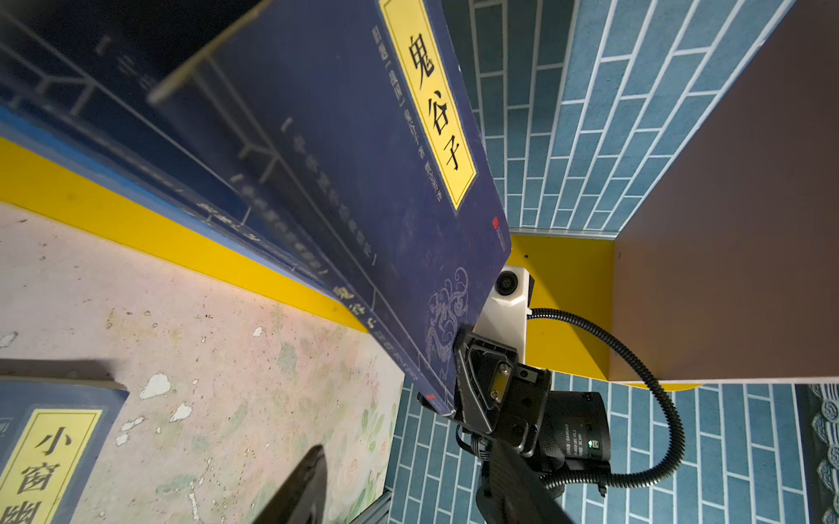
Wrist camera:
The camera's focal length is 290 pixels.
<question>Distance and direction, both horizontal and vertical, from the gripper's aim to the yellow label at column 406, row 17? Measure in centimetres. No need to be exact. Leave out the unit. Use signs: + is right and up.</question>
<answer>+0, +12</answer>
<question>Work out how far the gripper fingertips are from the book at column 319, row 104. Measure in centimetres. No need to be exact. Leave out the unit.</question>
<answer>10</answer>
<question>Does the TCP fall short of the yellow label at column 406, row 17 after 10 centimeters along its heading?</question>
<answer>No</answer>
